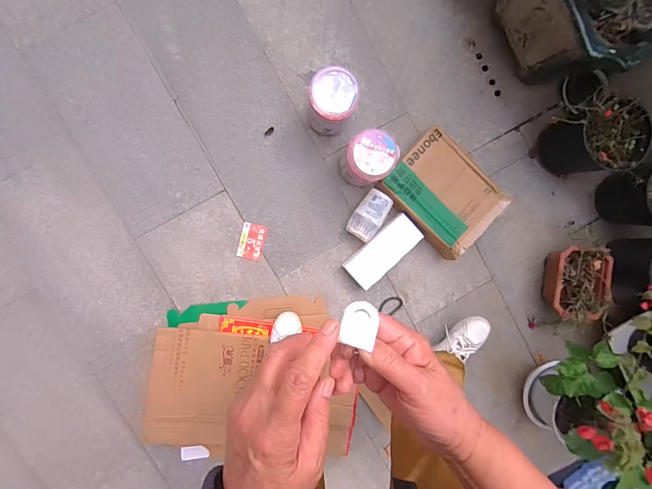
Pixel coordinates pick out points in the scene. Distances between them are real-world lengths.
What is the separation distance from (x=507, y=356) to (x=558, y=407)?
0.668 ft

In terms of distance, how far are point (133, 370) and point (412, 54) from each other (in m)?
1.287

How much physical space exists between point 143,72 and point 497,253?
1204 millimetres

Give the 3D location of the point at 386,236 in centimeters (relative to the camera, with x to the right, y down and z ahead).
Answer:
(18.3, -2.4, 107.4)

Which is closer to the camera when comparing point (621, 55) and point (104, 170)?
point (621, 55)

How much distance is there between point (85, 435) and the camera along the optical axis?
3.538 feet

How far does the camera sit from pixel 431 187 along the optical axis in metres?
1.045

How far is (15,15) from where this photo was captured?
951 millimetres

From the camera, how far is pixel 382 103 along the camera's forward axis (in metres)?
1.103

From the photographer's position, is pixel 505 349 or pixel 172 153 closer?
pixel 172 153

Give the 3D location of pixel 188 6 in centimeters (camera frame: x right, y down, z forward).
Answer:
(-38.7, -66.7, 99.9)

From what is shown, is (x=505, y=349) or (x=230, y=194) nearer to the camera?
(x=230, y=194)

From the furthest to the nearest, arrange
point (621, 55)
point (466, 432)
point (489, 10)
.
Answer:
point (489, 10) → point (621, 55) → point (466, 432)

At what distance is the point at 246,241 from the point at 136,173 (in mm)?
359

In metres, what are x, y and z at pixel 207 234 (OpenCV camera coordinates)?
(-0.355, -0.030, 1.064)

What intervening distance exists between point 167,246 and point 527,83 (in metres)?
1.233

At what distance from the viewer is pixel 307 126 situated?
42.43 inches

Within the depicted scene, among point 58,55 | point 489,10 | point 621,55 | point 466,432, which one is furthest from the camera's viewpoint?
point 489,10

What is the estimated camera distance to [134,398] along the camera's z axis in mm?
1080

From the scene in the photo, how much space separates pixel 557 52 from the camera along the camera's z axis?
0.929 meters

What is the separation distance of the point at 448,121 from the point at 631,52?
1.465ft

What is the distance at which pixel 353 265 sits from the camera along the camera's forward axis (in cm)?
107.3

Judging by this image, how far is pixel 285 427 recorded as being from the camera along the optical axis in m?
0.224
